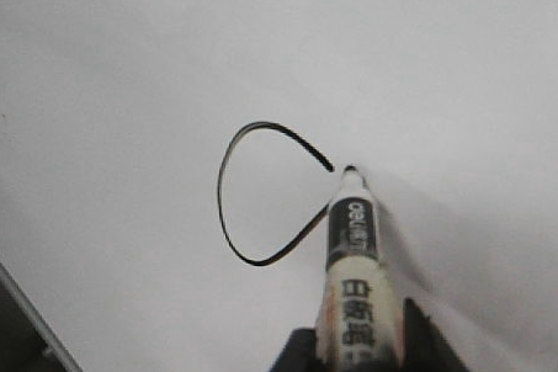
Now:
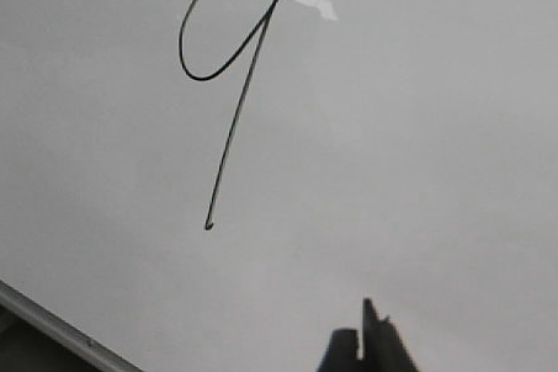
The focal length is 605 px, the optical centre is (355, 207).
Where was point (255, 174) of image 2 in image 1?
out of view
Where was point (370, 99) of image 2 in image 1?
out of view
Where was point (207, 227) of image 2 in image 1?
out of view
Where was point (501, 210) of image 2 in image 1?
out of view
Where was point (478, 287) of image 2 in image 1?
out of view
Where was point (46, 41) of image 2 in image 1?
[80, 136]
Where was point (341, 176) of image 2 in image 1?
out of view
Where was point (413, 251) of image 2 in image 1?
out of view
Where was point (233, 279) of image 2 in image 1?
out of view
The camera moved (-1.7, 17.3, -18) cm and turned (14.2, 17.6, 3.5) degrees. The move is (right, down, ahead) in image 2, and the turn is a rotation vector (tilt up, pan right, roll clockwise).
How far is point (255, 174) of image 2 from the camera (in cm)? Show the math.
Same point in image 1: out of view, so can't triangulate
Depth by eye ≈ 39.5 cm
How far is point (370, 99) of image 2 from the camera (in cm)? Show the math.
Same point in image 1: out of view, so can't triangulate
Depth by eye ≈ 35.5 cm
